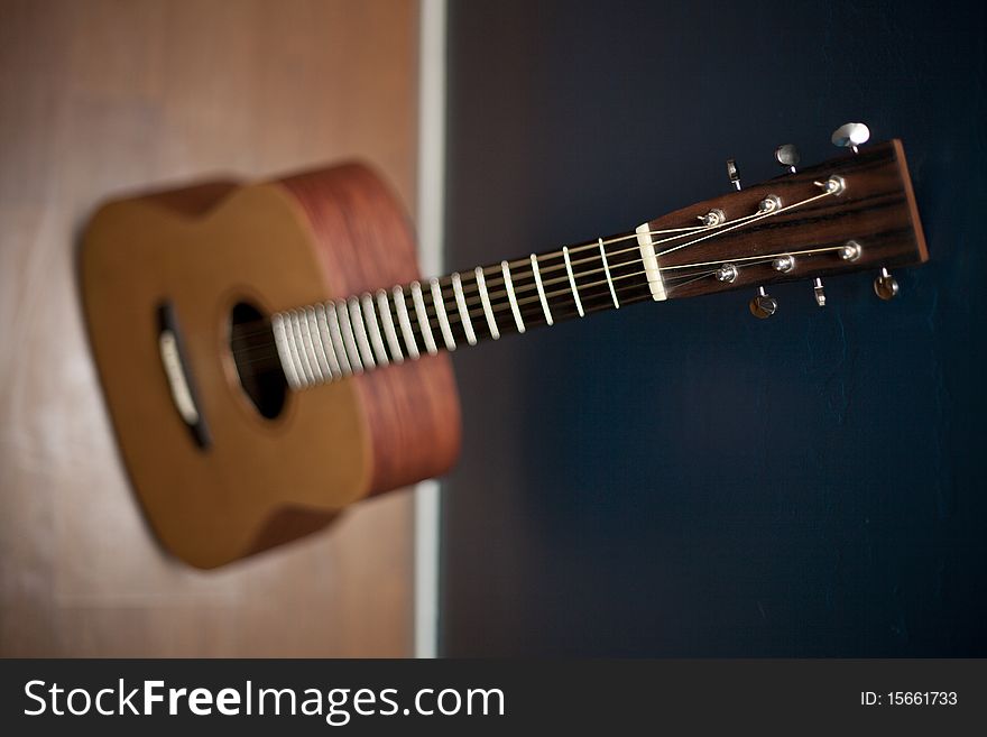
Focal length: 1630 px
**Question:** Check whether the width of the fretboard is under 0.1 m. (yes/no)
**Answer:** Yes.

